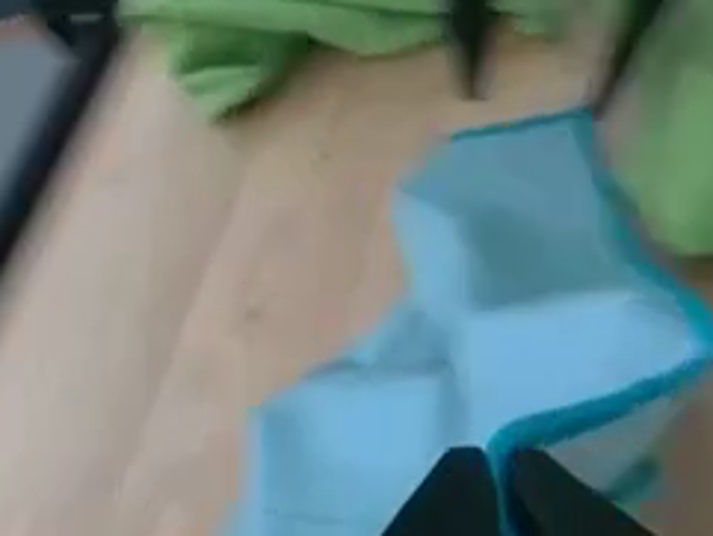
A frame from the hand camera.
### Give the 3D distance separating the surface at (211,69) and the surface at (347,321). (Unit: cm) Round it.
Approximately 20 centimetres.

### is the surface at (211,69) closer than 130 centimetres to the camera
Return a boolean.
True

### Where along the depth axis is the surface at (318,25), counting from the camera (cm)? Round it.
Approximately 51 centimetres.

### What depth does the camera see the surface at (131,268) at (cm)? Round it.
Approximately 52 centimetres.

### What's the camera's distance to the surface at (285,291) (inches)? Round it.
Approximately 18 inches.

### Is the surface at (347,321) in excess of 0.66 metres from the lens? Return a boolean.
False

